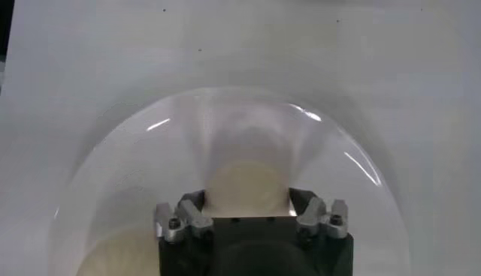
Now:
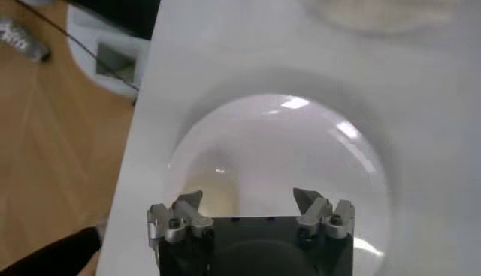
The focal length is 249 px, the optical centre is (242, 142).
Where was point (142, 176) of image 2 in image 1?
[18, 257]
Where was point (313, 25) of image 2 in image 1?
out of view
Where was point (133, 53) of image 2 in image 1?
hidden
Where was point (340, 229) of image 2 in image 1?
on the gripper
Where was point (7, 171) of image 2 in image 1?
out of view
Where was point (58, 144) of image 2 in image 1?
out of view
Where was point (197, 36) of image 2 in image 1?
[81, 30]
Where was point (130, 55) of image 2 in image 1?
hidden
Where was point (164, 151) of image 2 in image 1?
[52, 207]
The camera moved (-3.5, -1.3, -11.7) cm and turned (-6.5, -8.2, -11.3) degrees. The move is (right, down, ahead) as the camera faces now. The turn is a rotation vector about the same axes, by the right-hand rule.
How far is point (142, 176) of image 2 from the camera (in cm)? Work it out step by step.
Same point in image 1: (18, 257)
Lens distortion: small
Without the rotation = (18, 257) rotated by (6.5, 8.2, 11.3) degrees = (69, 178)
Parallax in x = 69 - 142 = -73 px
Pixels from centre = 69 - 242 = -173 px
Depth = (focal length * move right - pixels from centre * move ahead) / parallax = (249 * (-3.5) - (-173) * (-11.7)) / (-73) = (-871.5 - 2024.1) / (-73) = -2895.6 / (-73) = 39.7 cm
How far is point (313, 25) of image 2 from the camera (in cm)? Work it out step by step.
Same point in image 1: out of view, so can't triangulate
Depth by eye ≈ 36.7 cm
